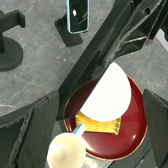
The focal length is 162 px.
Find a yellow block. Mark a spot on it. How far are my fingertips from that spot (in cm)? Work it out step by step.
Where the fingertips would meet: pixel (100, 91), depth ~ 14.9 cm
Yellow block: pixel (96, 122), depth ~ 47.5 cm
Forward = object depth - fingertip depth = 47.5 - 14.9 = 32.6 cm
Right of the fingertips ~ -1.8 cm
Down from the fingertips ~ 13.2 cm
Straight-line distance = sqrt(forward**2 + right**2 + down**2) = sqrt(32.6**2 + (-1.8)**2 + 13.2**2) = 35.2 cm
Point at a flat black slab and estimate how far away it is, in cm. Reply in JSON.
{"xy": [89, 71], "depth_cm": 17.0}
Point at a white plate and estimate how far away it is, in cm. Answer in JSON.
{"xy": [110, 91], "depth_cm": 52.9}
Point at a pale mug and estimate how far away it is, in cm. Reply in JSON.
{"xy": [66, 153], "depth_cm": 34.6}
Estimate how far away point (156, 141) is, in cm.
10.9
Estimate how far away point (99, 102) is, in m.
0.495
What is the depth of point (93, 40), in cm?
16.1
